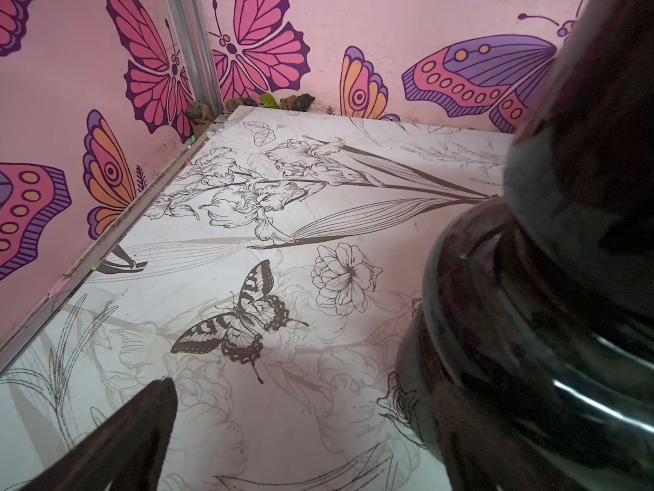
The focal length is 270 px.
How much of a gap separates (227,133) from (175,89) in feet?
0.373

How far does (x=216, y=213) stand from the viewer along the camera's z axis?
0.849ft

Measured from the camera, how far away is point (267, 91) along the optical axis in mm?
419

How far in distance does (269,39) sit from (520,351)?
0.435 metres

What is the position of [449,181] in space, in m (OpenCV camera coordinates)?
(0.127, -0.063, 0.301)

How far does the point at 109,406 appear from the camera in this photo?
6.10 inches

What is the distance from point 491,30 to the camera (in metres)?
0.327

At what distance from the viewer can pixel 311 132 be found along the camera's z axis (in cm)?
35.8

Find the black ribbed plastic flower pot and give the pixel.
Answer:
(561,298)

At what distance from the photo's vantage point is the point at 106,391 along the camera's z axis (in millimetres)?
159

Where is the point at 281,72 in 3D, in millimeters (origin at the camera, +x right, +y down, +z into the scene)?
(-68, -239, 398)

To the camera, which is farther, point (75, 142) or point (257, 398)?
point (75, 142)

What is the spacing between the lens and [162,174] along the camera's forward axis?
36.3cm

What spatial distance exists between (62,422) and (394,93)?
1.492 feet

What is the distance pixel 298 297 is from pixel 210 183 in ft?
0.541

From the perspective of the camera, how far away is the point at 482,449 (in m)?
0.076

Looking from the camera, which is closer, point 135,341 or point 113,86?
point 135,341

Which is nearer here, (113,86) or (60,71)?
(60,71)
